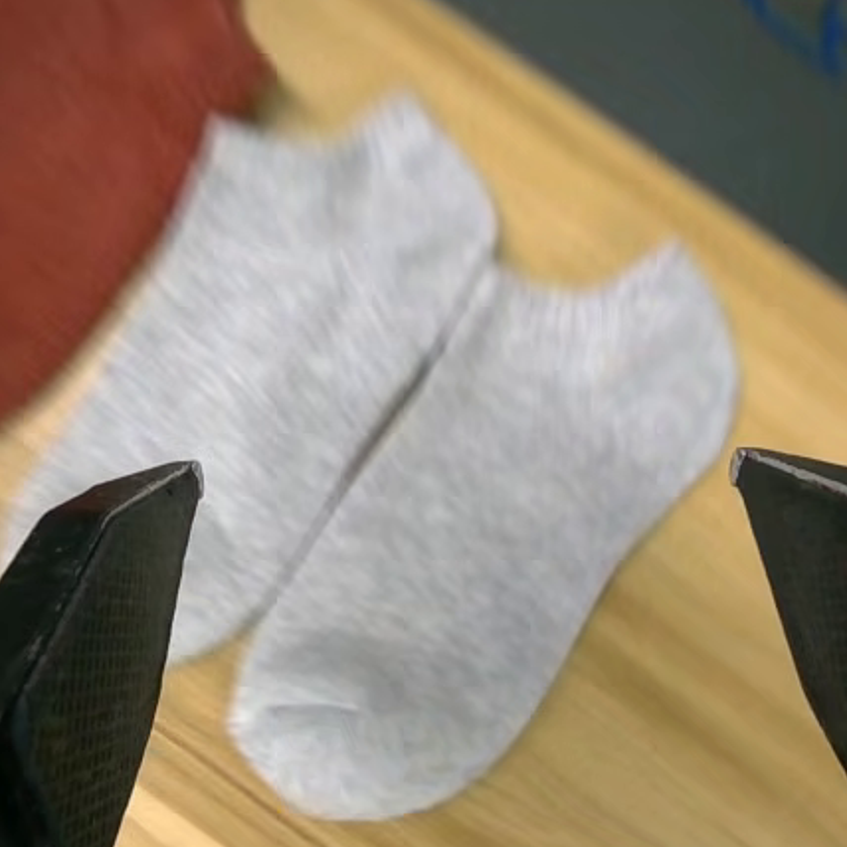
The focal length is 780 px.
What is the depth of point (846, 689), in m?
0.079
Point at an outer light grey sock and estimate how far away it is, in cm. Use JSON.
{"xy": [568, 412], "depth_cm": 23.6}
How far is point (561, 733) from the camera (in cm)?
23.0
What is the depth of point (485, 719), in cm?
22.2
